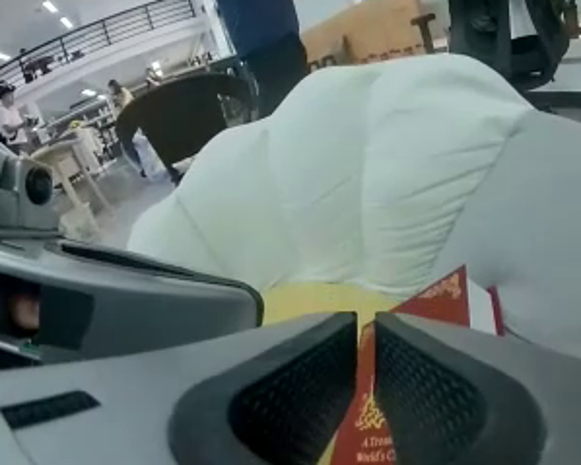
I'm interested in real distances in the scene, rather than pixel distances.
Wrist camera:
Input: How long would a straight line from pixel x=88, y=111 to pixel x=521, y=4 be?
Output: Straight-line distance, pixel x=88, y=111 to pixel x=521, y=4: 365.3 inches.
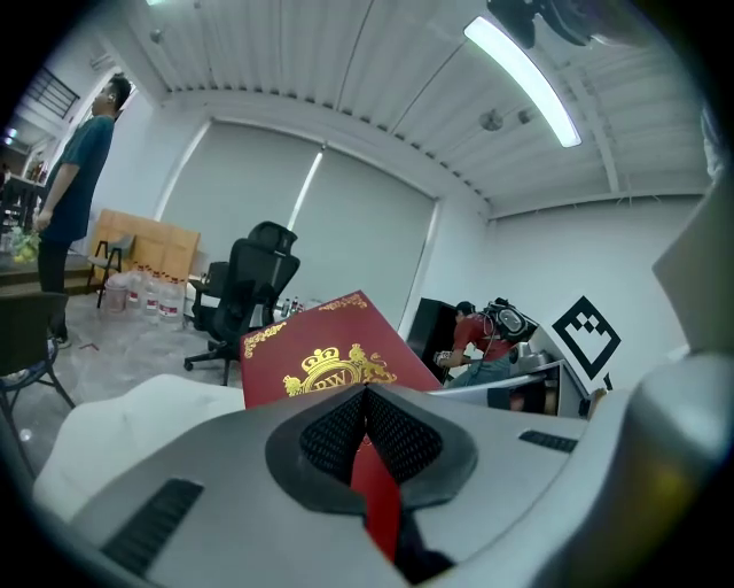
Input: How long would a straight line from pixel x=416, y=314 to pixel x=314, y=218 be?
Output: Straight-line distance, pixel x=416, y=314 to pixel x=314, y=218: 67.5 inches.
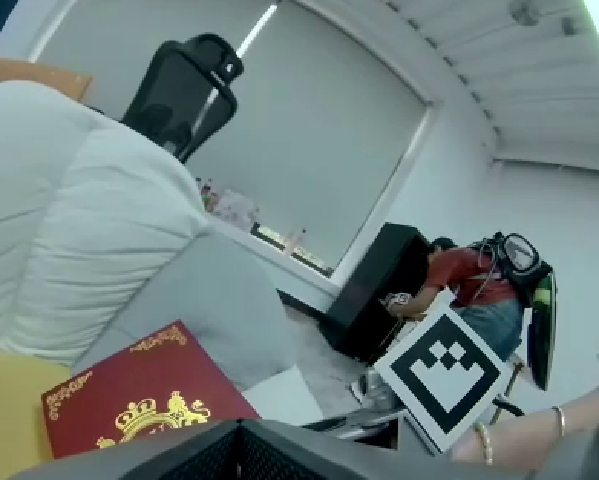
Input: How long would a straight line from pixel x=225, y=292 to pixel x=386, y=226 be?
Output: Straight-line distance, pixel x=225, y=292 to pixel x=386, y=226: 75.4 inches.
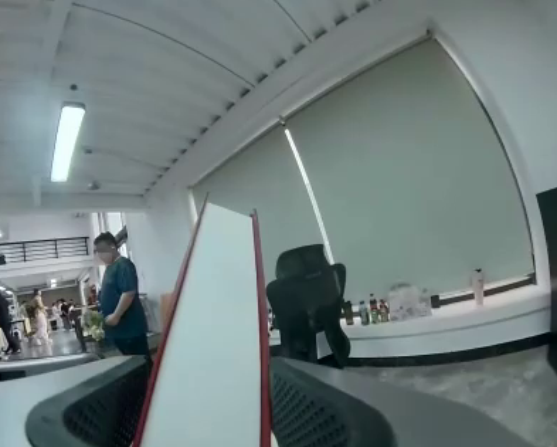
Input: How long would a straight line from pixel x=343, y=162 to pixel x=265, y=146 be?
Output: Straight-line distance, pixel x=343, y=162 to pixel x=265, y=146: 37.8 inches.
